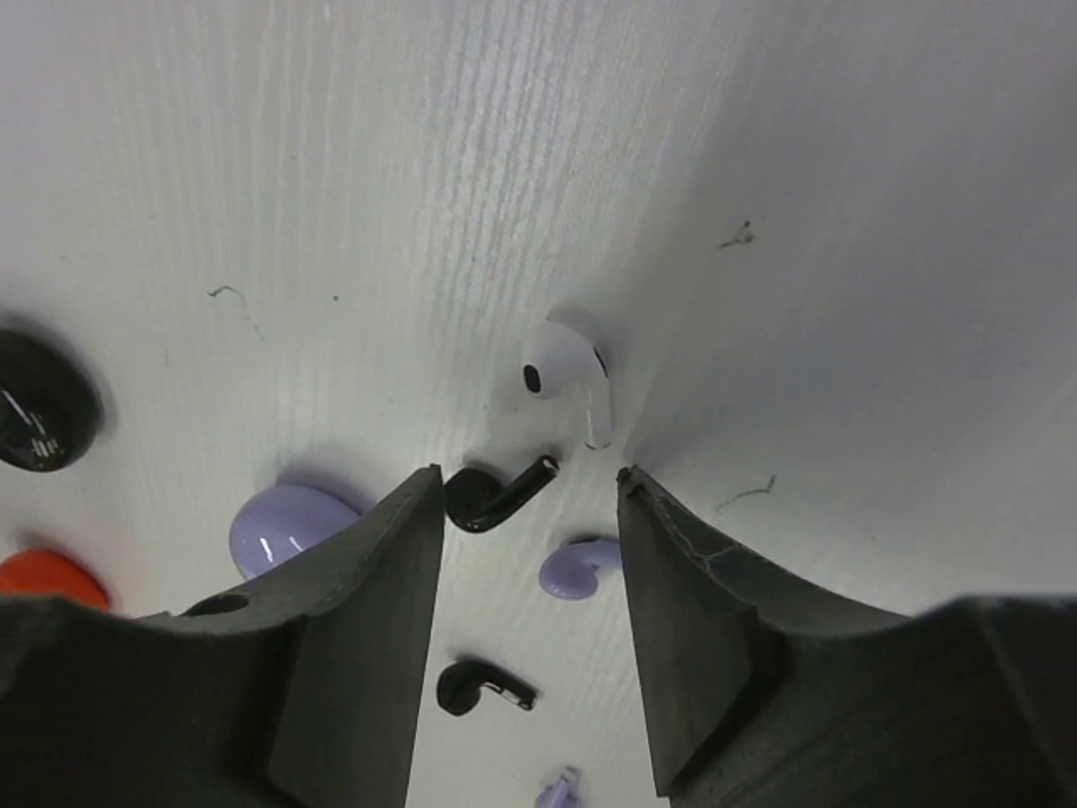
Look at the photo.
If the black earbud at (x=465, y=677) and the white earbud at (x=559, y=357) were lined up directly in front of the lens without changing how far each is from it, which would stay fully visible, the black earbud at (x=465, y=677) or the white earbud at (x=559, y=357)?
Options: the black earbud | the white earbud
Answer: the white earbud
Would the white earbud at (x=559, y=357) need a longer hook than the black earbud at (x=465, y=677) to pull it in to the camera?
Options: no | yes
Answer: no
If you crop this photo a little at a time from the bottom edge, which of the black earbud at (x=465, y=677) or the white earbud at (x=559, y=357) gets cut off first?
Options: the black earbud | the white earbud
Answer: the black earbud
